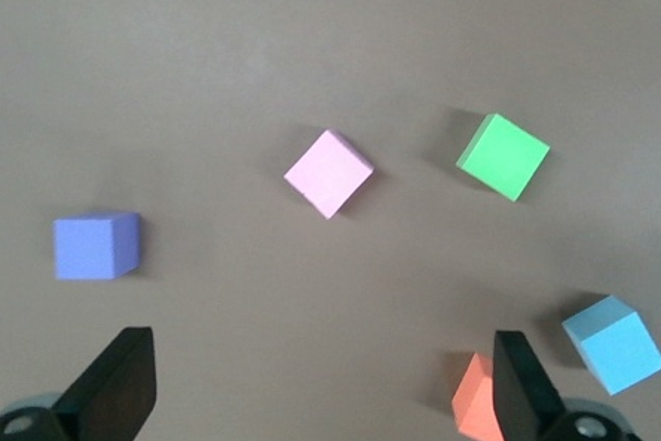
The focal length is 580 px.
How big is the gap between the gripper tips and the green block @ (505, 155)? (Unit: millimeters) 414 mm
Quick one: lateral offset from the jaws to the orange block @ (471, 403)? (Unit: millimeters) 118 mm right
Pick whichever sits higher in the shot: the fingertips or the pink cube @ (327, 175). the pink cube @ (327, 175)
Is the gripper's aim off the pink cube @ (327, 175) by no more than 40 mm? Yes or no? yes
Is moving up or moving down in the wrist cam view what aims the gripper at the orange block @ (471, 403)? down
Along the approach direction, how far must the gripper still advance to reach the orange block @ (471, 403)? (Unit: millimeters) 373 mm
